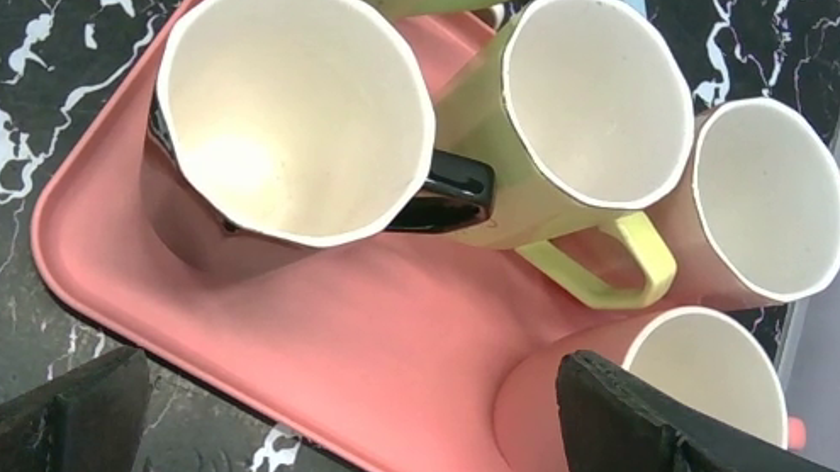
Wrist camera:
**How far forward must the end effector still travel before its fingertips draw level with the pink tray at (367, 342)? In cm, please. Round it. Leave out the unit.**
11

